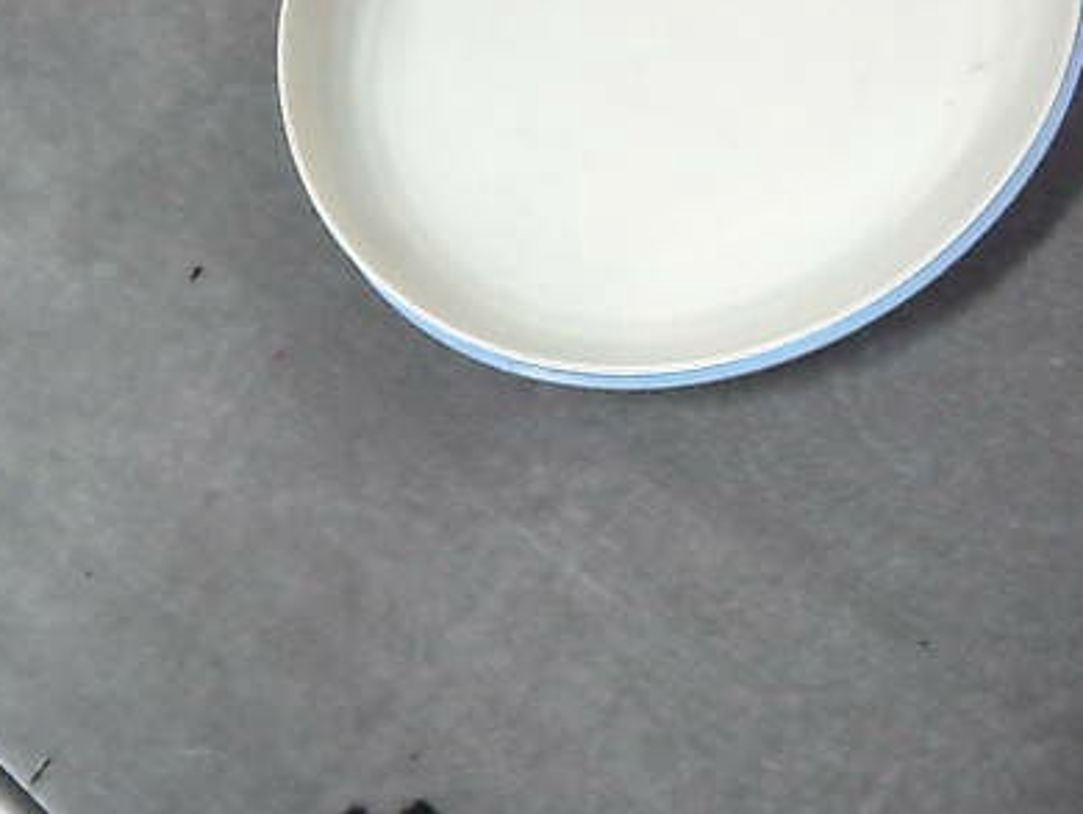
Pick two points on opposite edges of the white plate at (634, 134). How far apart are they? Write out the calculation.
Actual size ≈ 19.3 cm
Edge pixels: (290, 136), (1051, 136)
Size in pixels = 1051 − 290 = 761 px
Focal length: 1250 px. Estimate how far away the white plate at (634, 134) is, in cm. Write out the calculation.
Depth = focal length × actual size ÷ size in pixels = 1250 × 19.3 ÷ 761 = 31.7 cm
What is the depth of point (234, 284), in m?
0.382
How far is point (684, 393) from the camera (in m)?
0.326
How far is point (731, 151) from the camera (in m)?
0.331
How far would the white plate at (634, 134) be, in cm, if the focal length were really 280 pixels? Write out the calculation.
Depth = focal length × actual size ÷ size in pixels = 280 × 19.3 ÷ 761 = 7.1 cm
